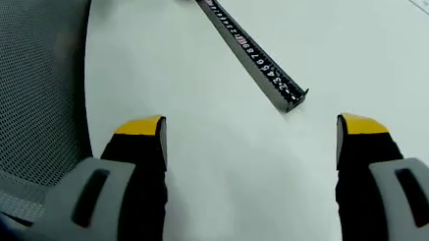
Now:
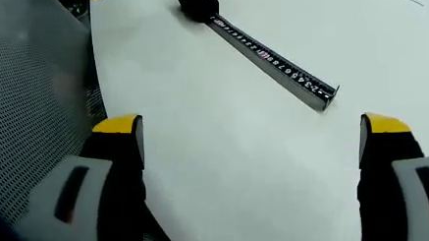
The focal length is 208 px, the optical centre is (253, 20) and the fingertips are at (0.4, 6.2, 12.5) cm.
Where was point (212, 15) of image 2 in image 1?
out of view
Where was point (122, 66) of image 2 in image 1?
[109, 33]
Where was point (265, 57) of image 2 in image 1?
[241, 43]
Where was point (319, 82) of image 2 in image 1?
[289, 80]
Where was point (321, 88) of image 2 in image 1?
[290, 87]
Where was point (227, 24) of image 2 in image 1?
[215, 3]
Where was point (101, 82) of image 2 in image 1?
[88, 46]
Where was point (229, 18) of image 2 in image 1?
out of view
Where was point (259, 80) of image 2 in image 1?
[232, 67]
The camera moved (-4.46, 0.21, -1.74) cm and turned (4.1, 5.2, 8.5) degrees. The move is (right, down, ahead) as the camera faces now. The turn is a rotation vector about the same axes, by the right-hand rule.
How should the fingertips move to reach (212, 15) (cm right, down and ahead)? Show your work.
Match in image 1: out of view, so can't triangulate
Estimated depth ≈ 33.7 cm
Right of the camera = (x - centre x) · depth / focal length = (212 - 253) · 33.7 / 208 = -6.6 cm
Down from the camera = (y - centre y) · depth / focal length = (15 - 20) · 33.7 / 208 = -0.8 cm
From the fingertips = (right, down, depth) - fingertips = (-6.6, -0.8, 33.7) - (0.4, 6.2, 12.5) = (-7.0, -7.0, 21.2) cm
Between the fingers? no
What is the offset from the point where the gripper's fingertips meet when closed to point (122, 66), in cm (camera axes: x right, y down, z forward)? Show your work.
Match in image 1: (109, 33)
Lens distortion: too large to triangulate
Estimated depth ≈ 26.0 cm
Right of the camera ≈ -19.6 cm
Down from the camera ≈ 6.9 cm
From the fingertips = (right, down, depth) - fingertips = (-19.6, 6.9, 26.0) - (0.4, 6.2, 12.5) = (-20.0, 0.7, 13.5) cm
Between the fingers? no
